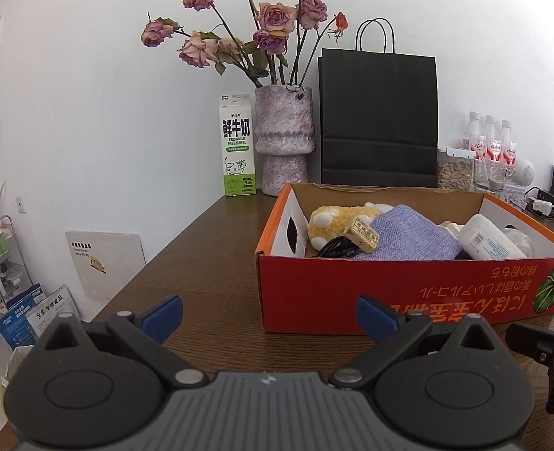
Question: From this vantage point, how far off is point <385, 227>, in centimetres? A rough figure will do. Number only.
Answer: 27

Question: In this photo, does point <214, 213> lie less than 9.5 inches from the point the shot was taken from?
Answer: no

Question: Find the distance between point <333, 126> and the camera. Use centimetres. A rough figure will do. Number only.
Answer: 52

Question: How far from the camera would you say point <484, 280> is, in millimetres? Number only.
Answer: 161

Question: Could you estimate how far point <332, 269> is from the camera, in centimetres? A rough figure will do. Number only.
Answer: 17

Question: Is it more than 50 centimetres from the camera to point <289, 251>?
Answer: no

